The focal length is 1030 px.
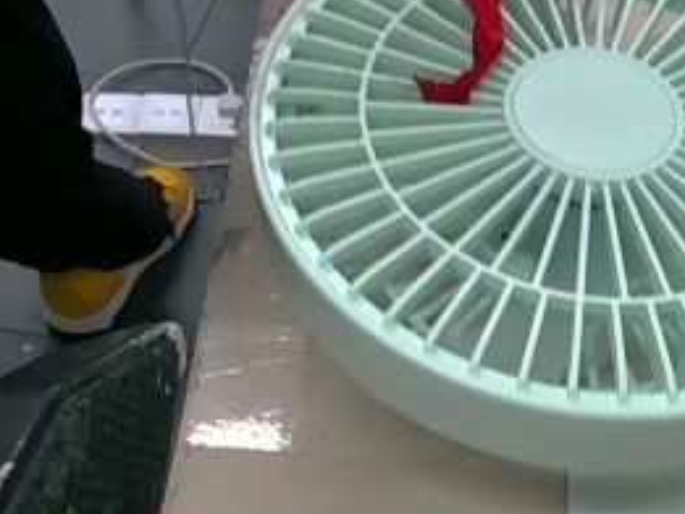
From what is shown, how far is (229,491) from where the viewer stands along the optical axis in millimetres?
242

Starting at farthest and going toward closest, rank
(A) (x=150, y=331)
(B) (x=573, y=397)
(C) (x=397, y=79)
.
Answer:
(C) (x=397, y=79) → (B) (x=573, y=397) → (A) (x=150, y=331)

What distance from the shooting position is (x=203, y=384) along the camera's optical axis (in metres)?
0.26

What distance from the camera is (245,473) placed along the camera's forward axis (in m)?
0.24

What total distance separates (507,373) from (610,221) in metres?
0.04

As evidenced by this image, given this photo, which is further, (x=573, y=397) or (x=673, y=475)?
(x=673, y=475)

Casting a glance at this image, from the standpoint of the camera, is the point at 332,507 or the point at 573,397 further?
the point at 332,507

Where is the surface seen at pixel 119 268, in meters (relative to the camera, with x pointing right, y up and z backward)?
(-0.214, -0.012, -1.024)

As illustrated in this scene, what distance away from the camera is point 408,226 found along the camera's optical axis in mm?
206

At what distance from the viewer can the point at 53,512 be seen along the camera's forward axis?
0.239ft

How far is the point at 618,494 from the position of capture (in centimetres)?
23.7

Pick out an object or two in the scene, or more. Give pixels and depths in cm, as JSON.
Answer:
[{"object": "fan", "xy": [597, 174], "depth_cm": 20.9}]

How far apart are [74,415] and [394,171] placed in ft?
0.48

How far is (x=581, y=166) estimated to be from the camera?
21.1cm

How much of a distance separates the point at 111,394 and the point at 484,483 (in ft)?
0.56

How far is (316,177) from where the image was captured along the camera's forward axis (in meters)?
0.21

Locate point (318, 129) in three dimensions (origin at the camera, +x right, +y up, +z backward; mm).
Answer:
(-5, 27, -222)

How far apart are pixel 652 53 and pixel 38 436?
19.9 centimetres
